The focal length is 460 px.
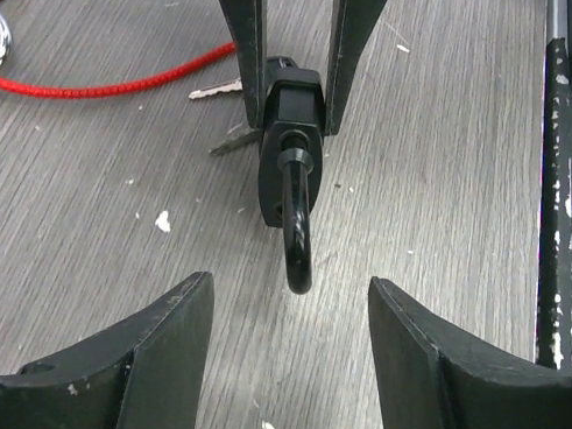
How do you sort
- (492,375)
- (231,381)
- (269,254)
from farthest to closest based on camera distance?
(269,254)
(231,381)
(492,375)

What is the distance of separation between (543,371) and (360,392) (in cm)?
13.7

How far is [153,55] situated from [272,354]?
0.178 m

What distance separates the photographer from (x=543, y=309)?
0.229 m

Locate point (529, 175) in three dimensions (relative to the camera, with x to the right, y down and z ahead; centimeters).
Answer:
(14.1, -2.3, 26.1)

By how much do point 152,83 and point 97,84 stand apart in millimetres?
29

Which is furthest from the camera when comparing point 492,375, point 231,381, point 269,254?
point 269,254

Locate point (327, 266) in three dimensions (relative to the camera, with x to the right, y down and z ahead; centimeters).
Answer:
(2.0, 2.5, 22.2)

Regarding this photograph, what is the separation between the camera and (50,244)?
0.209 metres

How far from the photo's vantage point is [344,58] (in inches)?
6.64

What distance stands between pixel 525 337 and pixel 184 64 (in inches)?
9.12

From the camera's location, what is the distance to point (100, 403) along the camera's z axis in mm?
63

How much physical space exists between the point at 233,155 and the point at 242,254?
55mm

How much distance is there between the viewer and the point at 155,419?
87 millimetres

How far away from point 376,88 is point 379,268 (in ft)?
0.373

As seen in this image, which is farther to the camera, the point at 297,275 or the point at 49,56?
the point at 49,56

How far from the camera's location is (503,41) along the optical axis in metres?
0.306

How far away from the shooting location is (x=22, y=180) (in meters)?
0.221

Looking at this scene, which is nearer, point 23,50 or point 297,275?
point 297,275

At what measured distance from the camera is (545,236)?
24.7 centimetres

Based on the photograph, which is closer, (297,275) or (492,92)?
(297,275)

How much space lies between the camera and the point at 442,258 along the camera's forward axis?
0.232 metres

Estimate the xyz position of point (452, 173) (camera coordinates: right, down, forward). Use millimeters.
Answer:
(94, -23, 255)
